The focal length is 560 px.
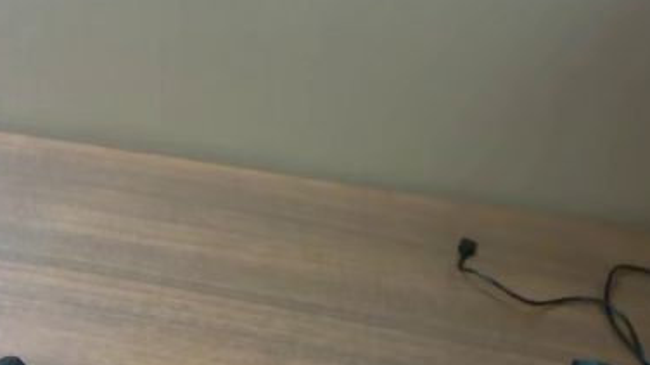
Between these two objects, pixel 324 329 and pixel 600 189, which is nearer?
pixel 324 329

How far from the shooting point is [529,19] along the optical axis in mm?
579

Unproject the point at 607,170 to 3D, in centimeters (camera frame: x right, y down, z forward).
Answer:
(32.2, -1.4, 64.8)

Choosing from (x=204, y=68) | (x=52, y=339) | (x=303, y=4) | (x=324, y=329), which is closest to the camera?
(x=52, y=339)

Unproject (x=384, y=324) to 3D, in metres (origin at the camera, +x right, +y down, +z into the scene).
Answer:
(0.048, 0.114, 0.454)

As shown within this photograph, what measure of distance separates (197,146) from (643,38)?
1.634 feet

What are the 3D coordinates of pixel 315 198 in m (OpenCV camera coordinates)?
(-0.011, 0.017, 0.621)

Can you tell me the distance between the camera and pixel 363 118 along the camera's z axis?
2.099ft

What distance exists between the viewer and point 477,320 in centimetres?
47.2

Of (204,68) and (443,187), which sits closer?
(204,68)

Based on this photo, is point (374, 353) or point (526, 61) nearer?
point (374, 353)

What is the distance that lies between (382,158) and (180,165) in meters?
0.236

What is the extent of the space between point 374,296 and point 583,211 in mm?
331

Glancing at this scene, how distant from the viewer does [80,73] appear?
0.638 meters

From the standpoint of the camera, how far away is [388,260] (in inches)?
21.03

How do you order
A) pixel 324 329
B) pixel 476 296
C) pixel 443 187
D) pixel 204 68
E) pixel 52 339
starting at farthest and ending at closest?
pixel 443 187, pixel 204 68, pixel 476 296, pixel 324 329, pixel 52 339

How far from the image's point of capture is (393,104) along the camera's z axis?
630 mm

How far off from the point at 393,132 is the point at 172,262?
0.293 meters

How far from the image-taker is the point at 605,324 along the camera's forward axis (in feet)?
1.609

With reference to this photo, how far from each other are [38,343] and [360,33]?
0.418 meters

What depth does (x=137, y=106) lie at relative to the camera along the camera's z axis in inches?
25.66

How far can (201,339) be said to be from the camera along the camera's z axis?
0.411 meters

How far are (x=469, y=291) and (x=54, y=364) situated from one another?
0.341 metres
